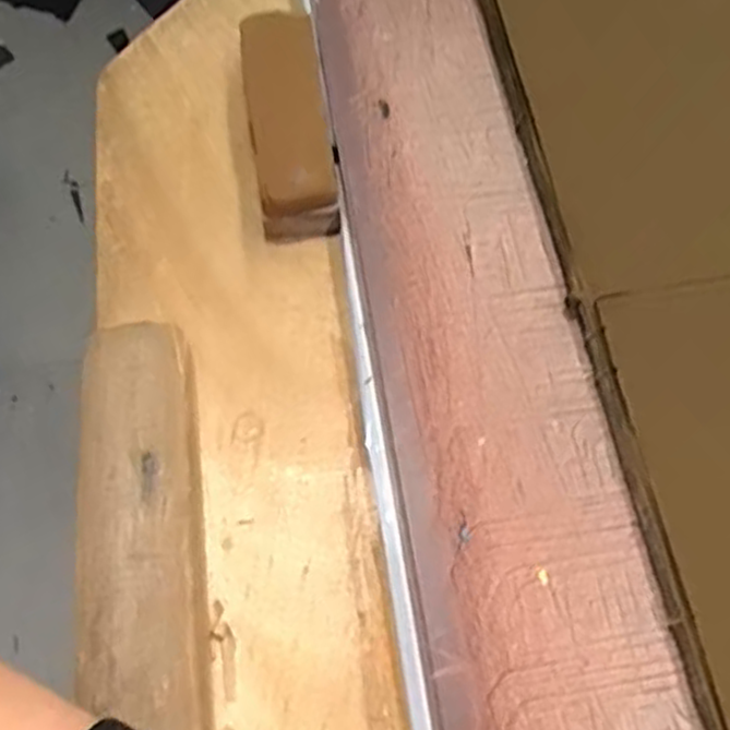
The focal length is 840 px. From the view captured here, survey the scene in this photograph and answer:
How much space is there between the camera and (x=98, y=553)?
1.157ft

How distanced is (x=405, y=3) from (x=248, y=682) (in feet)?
1.300

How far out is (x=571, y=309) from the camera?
1.330ft

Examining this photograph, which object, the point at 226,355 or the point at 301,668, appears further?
the point at 226,355

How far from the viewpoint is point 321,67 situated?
48.6 cm

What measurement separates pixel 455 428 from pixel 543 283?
0.091 metres

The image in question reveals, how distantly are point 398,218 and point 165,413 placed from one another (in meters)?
0.157

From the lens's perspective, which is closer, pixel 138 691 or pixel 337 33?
pixel 138 691

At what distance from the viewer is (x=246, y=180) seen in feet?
1.556

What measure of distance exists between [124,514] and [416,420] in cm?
13.6

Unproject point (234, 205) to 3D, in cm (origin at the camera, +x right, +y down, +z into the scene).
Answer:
(-7.4, -9.0, 47.5)

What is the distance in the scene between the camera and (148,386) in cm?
38.6

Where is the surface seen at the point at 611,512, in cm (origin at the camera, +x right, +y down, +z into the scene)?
(10.7, 6.4, 36.6)

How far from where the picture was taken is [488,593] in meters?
0.350

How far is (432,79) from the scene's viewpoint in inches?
18.93

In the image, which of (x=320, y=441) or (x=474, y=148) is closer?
(x=320, y=441)

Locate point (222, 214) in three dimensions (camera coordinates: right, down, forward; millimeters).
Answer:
(-81, -85, 474)

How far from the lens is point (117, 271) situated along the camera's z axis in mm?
456

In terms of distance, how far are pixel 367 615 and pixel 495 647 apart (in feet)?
0.202

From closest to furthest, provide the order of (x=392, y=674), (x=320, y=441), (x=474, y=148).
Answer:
(x=392, y=674), (x=320, y=441), (x=474, y=148)

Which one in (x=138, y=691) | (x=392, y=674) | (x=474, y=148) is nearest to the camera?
(x=138, y=691)

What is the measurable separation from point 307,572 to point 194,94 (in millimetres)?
304

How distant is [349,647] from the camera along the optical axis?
0.367 metres
